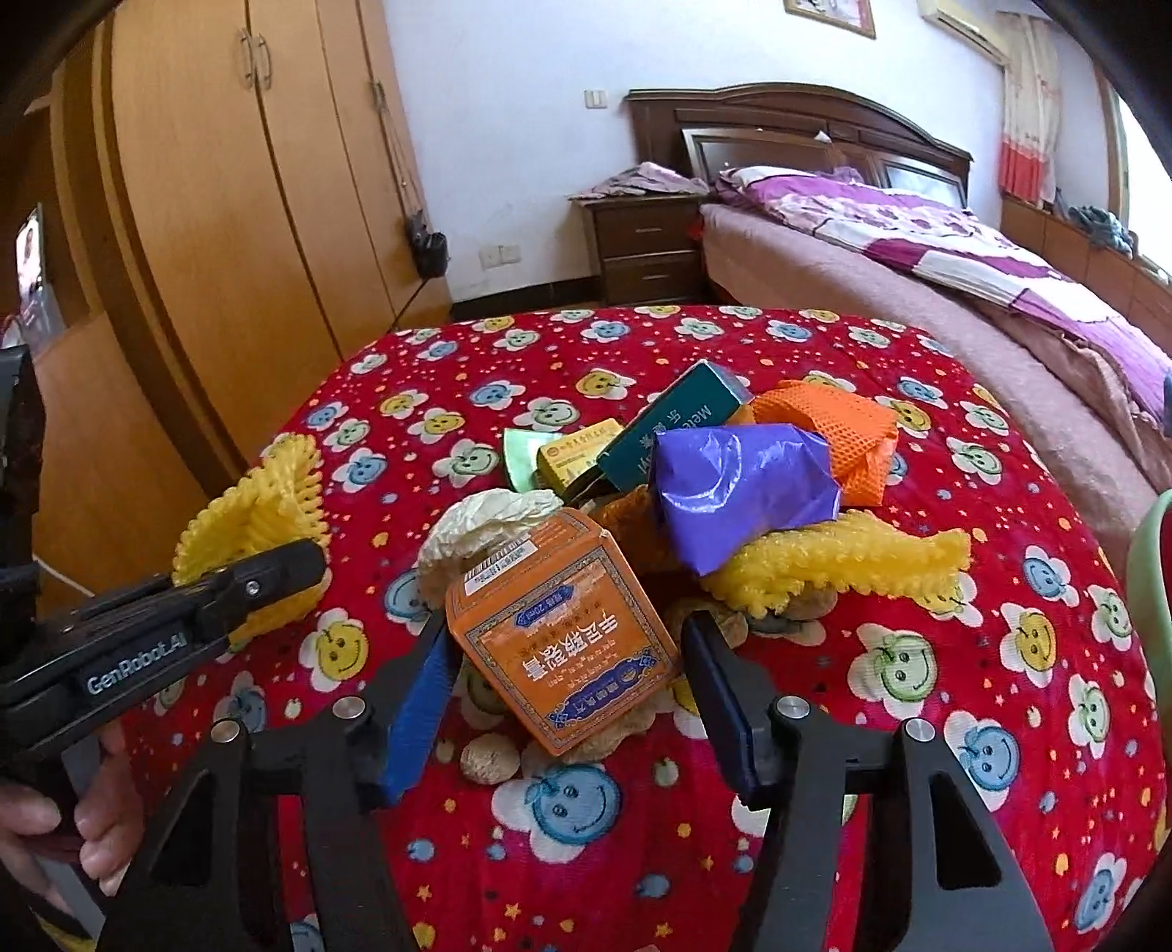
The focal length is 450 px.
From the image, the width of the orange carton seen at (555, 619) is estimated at 4.2 cm.
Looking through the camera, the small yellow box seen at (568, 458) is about 19.7 cm away.
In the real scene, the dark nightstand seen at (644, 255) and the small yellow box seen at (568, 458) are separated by 159.9 cm, point to point.
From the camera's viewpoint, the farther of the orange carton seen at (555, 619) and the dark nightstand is the dark nightstand.
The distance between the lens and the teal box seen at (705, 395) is 12.6 cm.
